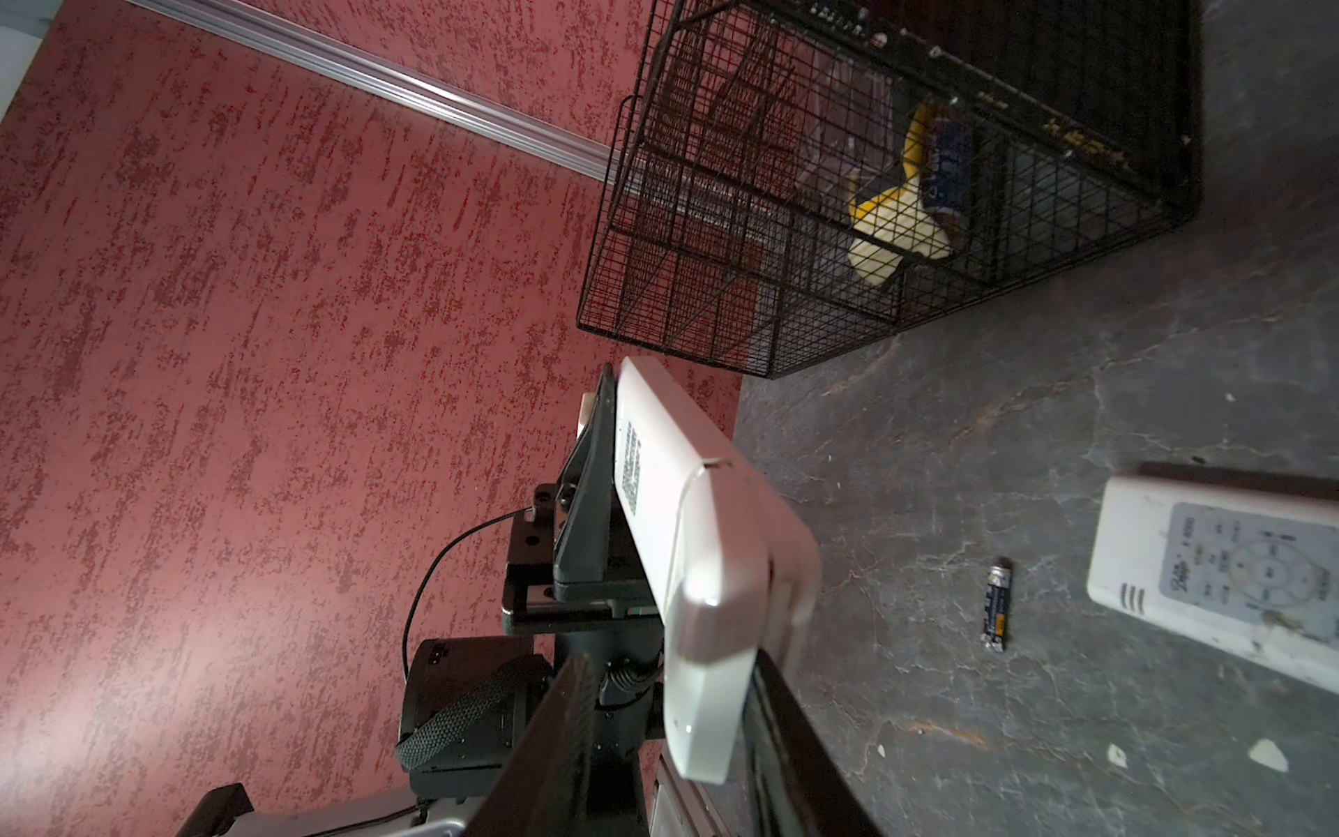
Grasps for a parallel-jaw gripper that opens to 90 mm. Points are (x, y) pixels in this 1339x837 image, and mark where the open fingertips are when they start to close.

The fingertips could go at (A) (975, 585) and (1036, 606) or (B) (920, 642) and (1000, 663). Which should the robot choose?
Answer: A

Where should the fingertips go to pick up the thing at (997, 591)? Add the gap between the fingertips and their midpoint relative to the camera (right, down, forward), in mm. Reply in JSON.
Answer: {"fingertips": [[976, 603], [1031, 618]], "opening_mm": 31, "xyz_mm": [186, 104, 256]}

